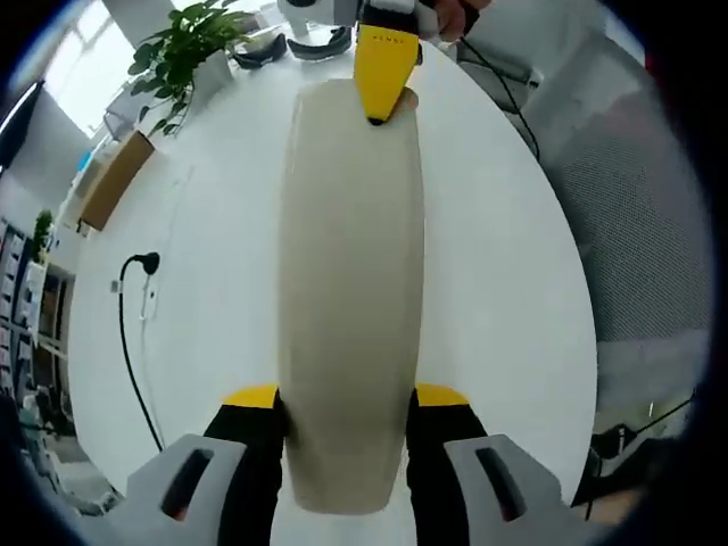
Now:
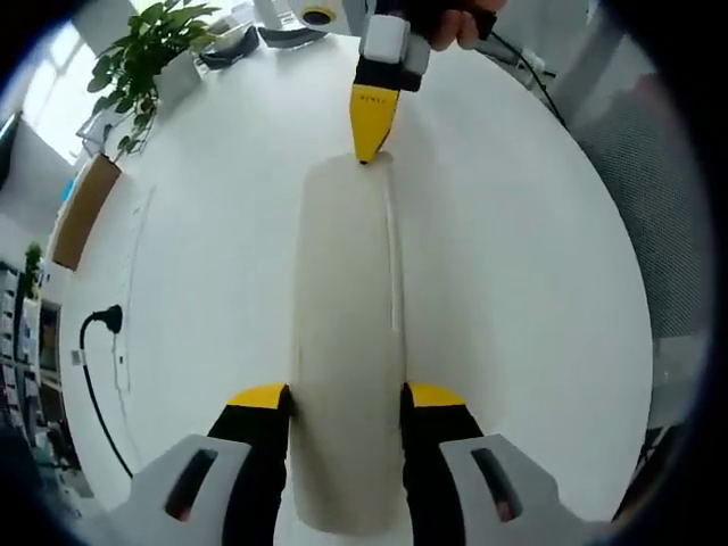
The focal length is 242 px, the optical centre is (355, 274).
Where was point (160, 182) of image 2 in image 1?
[197, 162]
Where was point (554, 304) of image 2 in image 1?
[478, 265]
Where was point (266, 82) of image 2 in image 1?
[290, 90]
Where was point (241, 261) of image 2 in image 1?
[266, 221]
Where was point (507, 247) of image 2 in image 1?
[444, 224]
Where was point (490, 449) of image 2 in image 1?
on the gripper
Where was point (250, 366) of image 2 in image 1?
[264, 288]
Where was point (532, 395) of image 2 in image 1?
[457, 326]
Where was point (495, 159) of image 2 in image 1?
[449, 167]
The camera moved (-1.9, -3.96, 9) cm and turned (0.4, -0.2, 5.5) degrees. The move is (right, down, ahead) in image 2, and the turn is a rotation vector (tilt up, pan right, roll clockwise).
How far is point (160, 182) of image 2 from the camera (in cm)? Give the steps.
Same point in image 1: (197, 162)
Lens distortion: too large to triangulate
Estimated depth ~ 25.7 cm
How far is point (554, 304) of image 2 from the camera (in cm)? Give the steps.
Same point in image 1: (478, 265)
Lens distortion: too large to triangulate
Estimated depth ~ 12.4 cm
